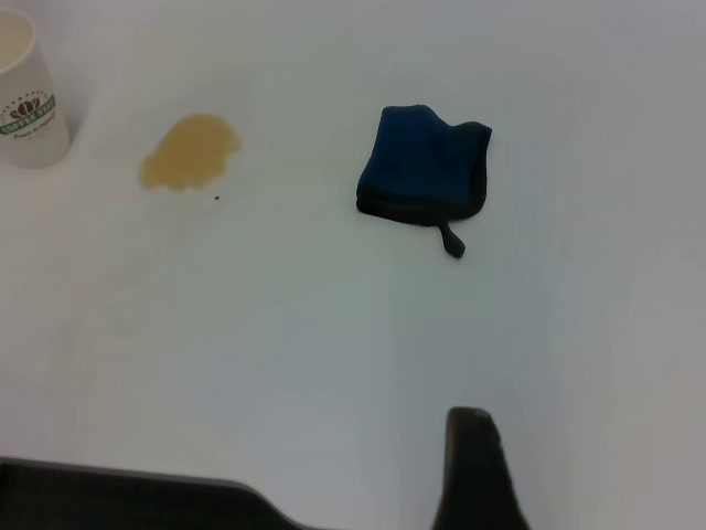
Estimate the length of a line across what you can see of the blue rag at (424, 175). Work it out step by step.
Physical size ≈ 10.6 cm
Edge pixels: (370, 157), (485, 196)
Size in the image = √((485 − 370)² + (196 − 157)²) = 121 px
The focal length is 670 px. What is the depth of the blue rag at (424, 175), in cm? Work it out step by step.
Distance = focal length × physical size / size in the image = 670 × 10.6 / 121 = 58.7 cm
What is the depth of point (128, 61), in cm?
68.0
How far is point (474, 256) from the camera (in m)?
0.55
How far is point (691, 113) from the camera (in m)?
0.64
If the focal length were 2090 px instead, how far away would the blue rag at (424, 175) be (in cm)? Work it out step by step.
Distance = focal length × physical size / size in the image = 2090 × 10.6 / 121 = 183.1 cm
